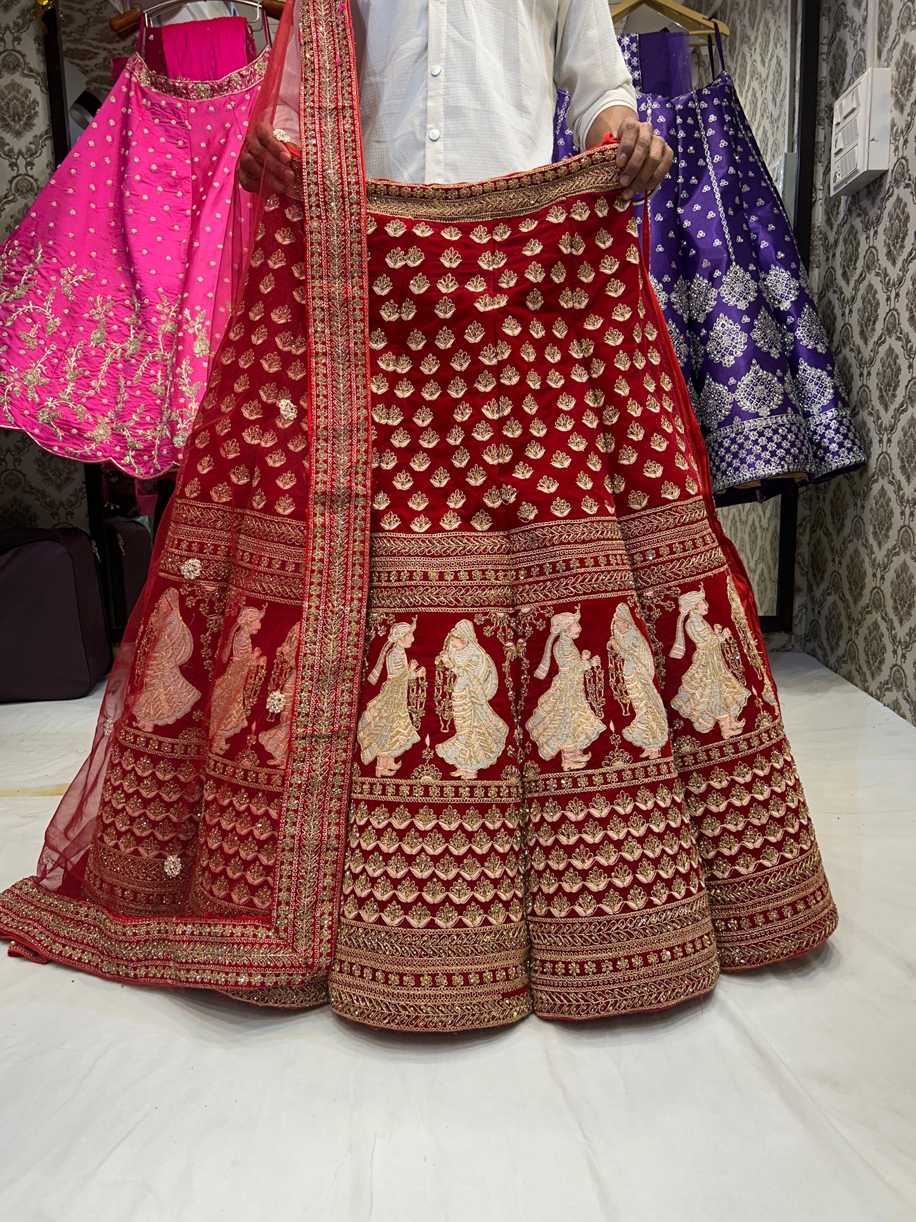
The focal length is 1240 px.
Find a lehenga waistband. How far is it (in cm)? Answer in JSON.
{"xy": [499, 189], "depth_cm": 156.9}
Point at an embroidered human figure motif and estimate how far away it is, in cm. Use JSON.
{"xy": [470, 704], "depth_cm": 149.6}
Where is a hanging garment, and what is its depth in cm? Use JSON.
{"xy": [739, 296], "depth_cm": 269.0}
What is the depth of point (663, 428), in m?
1.595
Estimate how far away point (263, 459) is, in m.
1.560
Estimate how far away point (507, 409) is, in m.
1.566
